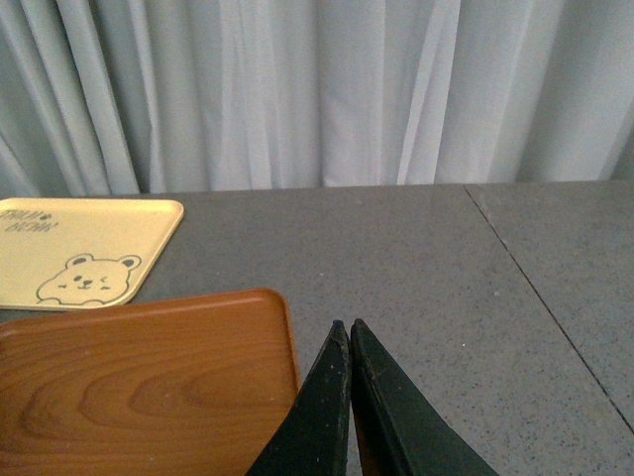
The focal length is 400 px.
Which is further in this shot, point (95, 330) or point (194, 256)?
point (194, 256)

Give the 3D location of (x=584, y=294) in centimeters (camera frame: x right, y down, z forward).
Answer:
(30.3, 5.8, 44.2)

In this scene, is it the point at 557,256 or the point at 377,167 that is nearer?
the point at 557,256

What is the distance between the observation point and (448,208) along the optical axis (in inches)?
23.35

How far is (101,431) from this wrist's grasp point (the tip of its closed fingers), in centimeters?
31.1

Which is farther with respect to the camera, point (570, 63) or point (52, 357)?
point (570, 63)

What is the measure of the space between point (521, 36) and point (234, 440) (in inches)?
22.41

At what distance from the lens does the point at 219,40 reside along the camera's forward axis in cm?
50.0

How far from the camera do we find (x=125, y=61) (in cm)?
53.5

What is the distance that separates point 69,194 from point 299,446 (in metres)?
0.716

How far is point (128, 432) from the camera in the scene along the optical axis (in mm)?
315

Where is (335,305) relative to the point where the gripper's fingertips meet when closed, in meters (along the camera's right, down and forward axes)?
(0.012, 0.046, 0.328)

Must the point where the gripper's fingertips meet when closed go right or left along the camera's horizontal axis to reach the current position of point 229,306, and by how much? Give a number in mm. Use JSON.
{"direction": "left", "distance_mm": 103}

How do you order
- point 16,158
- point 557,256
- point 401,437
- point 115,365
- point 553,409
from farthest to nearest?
point 16,158
point 557,256
point 115,365
point 553,409
point 401,437

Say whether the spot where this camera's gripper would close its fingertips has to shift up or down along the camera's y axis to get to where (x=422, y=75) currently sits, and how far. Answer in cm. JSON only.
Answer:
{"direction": "up", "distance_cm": 24.6}

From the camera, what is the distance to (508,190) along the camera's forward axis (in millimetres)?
641

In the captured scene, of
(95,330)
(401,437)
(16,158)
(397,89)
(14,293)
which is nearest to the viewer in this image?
(401,437)

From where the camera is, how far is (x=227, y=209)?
59.8 cm

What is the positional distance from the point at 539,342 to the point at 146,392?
0.372 meters

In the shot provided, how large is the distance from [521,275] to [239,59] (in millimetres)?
449

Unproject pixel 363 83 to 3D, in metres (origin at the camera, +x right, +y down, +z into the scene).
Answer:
(0.062, -0.215, 0.533)

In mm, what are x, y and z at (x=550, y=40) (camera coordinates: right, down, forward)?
(330, -287, 553)

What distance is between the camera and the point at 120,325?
406 millimetres

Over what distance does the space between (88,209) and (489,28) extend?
622 millimetres

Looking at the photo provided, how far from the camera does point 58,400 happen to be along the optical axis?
0.339m

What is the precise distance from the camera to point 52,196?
658 millimetres

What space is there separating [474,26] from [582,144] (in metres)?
0.275
